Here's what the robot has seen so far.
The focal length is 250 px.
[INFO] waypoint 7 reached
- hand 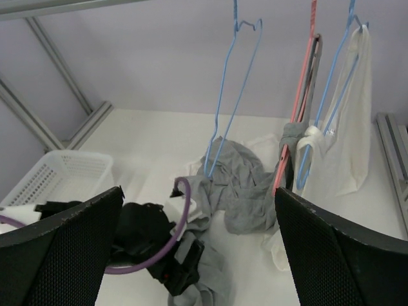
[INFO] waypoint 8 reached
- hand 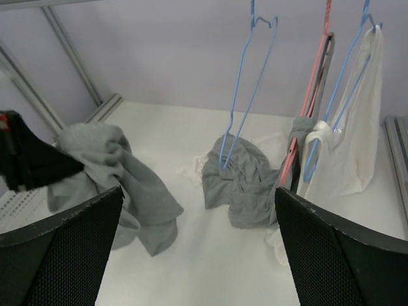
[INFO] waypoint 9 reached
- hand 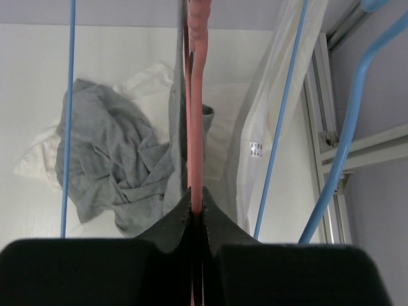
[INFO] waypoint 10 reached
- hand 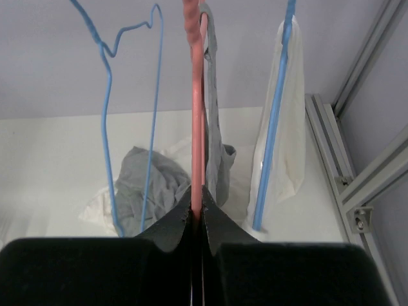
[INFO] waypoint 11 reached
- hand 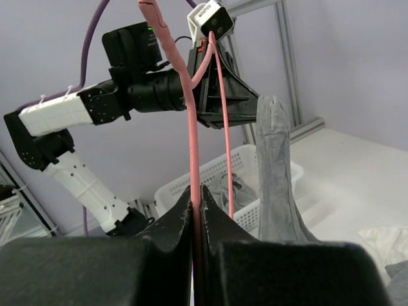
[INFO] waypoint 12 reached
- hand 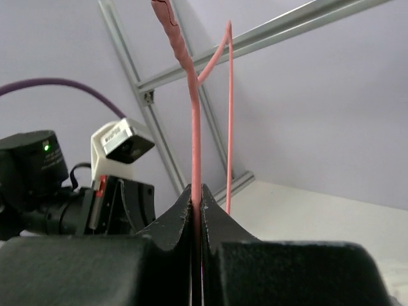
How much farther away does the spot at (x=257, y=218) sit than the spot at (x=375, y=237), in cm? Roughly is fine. 22
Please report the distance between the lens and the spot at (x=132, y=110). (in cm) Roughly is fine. 77
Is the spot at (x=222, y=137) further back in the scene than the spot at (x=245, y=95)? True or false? True.
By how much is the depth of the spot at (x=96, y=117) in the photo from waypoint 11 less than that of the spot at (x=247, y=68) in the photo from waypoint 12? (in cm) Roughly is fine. 39
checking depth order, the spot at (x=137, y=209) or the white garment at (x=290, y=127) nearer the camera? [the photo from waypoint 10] white garment at (x=290, y=127)
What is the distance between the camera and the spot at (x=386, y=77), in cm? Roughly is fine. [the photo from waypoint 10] 50
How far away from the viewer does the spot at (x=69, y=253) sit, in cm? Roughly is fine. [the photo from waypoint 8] 9
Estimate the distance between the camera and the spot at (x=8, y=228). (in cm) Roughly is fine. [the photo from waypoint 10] 59
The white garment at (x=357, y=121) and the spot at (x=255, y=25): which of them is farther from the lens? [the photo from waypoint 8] spot at (x=255, y=25)
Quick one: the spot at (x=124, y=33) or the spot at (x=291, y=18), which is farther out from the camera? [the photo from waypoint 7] spot at (x=124, y=33)
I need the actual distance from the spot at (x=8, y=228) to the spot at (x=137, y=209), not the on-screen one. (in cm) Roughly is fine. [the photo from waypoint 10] 33
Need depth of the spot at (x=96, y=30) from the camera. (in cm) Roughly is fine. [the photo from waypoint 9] 54
